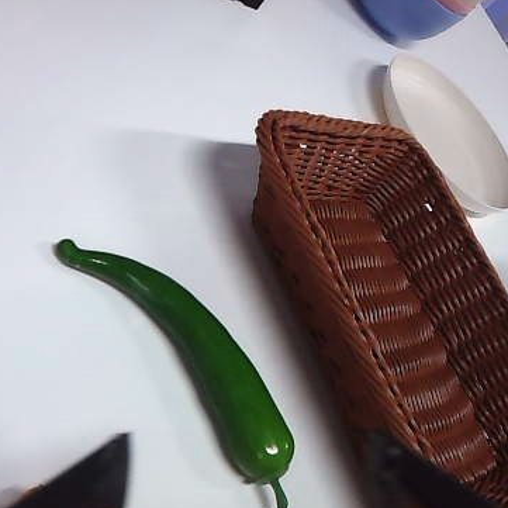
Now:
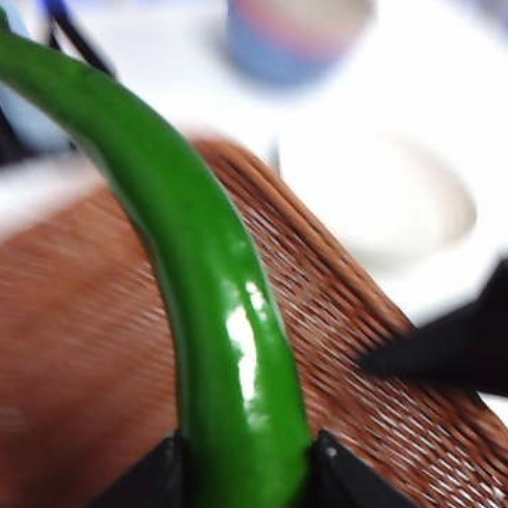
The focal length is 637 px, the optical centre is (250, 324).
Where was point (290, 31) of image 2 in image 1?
out of view
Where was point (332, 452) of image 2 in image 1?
on the gripper
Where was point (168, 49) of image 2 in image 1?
out of view
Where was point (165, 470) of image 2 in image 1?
on the gripper
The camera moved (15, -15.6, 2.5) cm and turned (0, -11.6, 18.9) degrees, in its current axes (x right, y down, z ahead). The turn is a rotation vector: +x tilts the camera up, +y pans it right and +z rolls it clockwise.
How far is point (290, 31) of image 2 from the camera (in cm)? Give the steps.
In image 1: out of view, so can't triangulate
Depth by eye ≈ 58.8 cm
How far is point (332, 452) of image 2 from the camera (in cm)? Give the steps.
In image 1: it moves with the camera, so can't triangulate
Depth by eye ≈ 11.7 cm
